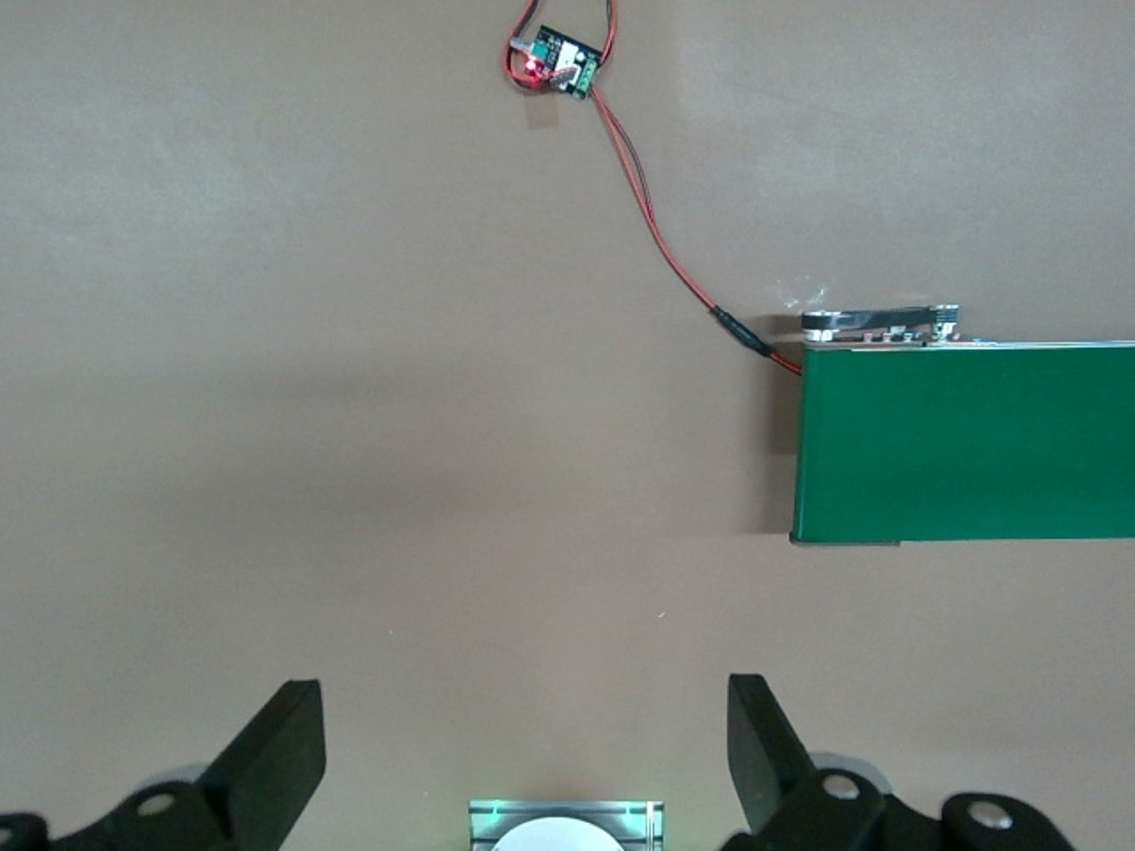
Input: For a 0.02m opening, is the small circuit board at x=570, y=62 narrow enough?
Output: no
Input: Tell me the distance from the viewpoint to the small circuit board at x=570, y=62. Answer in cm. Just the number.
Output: 49.5
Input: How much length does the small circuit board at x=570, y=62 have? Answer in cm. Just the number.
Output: 5.0
